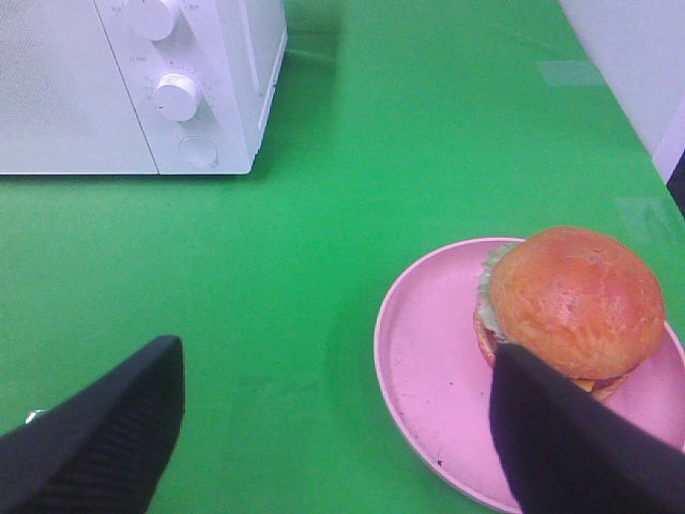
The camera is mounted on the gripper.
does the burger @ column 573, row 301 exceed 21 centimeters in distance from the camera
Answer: Yes
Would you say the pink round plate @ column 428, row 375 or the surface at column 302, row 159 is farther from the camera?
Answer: The surface at column 302, row 159, it's more distant.
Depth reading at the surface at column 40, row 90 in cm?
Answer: I'd estimate 46.1 centimeters.
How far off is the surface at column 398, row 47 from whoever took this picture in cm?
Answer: Roughly 70.0 centimeters.
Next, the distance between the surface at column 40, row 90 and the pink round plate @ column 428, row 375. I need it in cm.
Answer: Roughly 39.8 centimeters.
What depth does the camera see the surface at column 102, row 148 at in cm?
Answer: It's roughly 50.3 centimeters from the lens.
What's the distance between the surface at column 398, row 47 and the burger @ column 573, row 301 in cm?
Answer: Looks like 48.2 centimeters.
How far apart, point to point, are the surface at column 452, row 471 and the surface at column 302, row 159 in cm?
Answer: Roughly 33.7 centimeters in a straight line.
